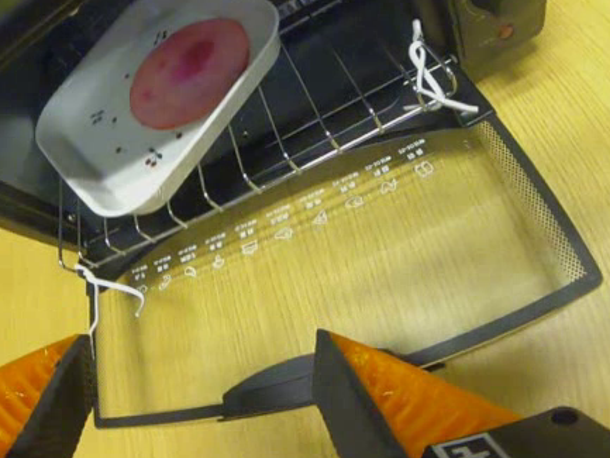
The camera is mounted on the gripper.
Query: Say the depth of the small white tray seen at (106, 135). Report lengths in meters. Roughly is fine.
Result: 0.25 m from the camera.
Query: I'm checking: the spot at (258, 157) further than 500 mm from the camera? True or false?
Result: false
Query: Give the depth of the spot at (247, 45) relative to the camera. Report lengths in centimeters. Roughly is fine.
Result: Around 23 cm.
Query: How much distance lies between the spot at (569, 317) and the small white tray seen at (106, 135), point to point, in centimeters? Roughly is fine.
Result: Close to 28 cm.
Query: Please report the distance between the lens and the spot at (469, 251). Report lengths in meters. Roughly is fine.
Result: 0.22 m.
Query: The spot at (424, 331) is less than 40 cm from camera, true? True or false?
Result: true
